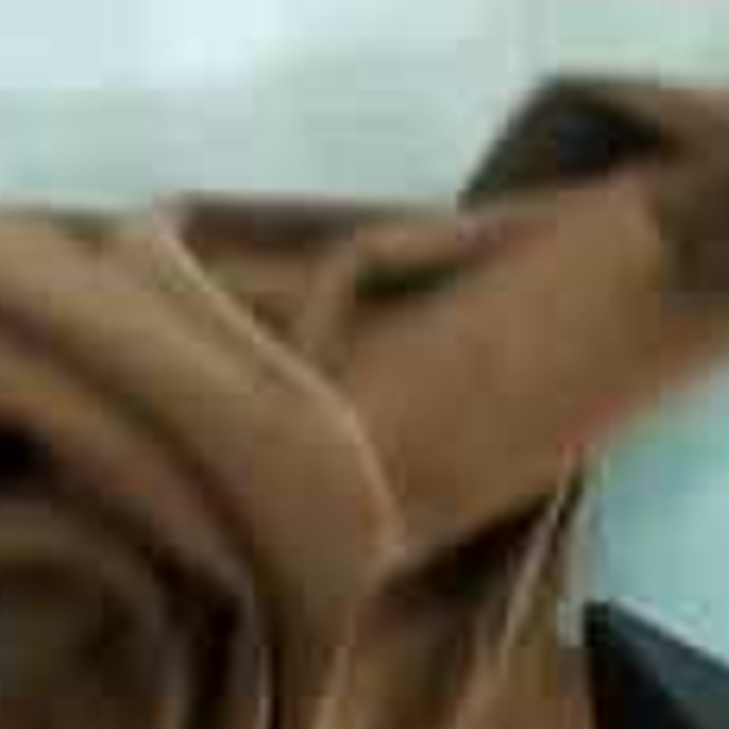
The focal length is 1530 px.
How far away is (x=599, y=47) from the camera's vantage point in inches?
16.18

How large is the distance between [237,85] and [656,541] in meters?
0.187

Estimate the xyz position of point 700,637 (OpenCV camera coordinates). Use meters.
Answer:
(0.099, 0.080, 0.449)

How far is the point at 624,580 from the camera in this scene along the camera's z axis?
0.424m

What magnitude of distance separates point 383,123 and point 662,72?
108 mm

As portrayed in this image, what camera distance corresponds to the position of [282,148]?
339mm

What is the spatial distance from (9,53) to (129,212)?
0.038m

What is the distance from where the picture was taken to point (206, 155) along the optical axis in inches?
12.79

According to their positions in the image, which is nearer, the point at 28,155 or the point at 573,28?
the point at 28,155

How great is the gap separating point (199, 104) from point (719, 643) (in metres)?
0.237

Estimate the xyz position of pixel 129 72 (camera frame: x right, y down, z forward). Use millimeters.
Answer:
(-48, -60, 312)

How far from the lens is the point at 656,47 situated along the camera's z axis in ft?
1.402

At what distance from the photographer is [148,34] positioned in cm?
31.5

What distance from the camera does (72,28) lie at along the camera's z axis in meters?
0.302

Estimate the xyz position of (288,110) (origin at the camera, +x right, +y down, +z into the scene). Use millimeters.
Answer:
(-17, -56, 340)

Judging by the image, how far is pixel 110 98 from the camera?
1.013 feet

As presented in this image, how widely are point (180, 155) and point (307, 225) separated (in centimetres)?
3.0

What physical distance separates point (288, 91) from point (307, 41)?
13 mm

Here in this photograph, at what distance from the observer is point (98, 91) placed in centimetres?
30.7

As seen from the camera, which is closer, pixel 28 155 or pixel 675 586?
pixel 28 155
